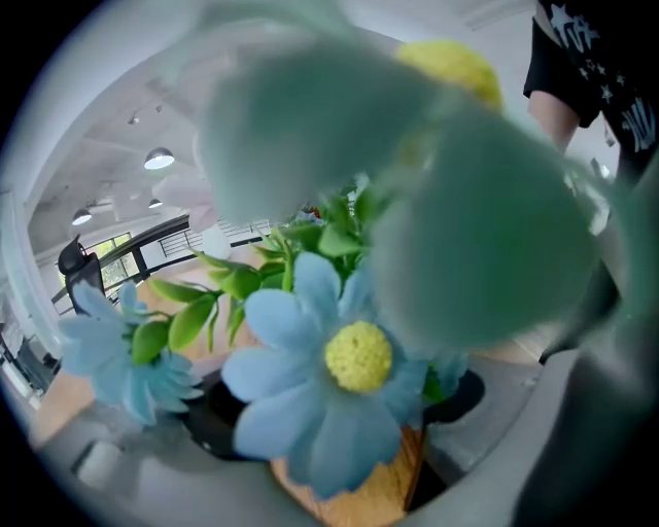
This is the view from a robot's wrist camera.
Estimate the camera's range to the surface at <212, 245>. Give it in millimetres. 472 millimeters
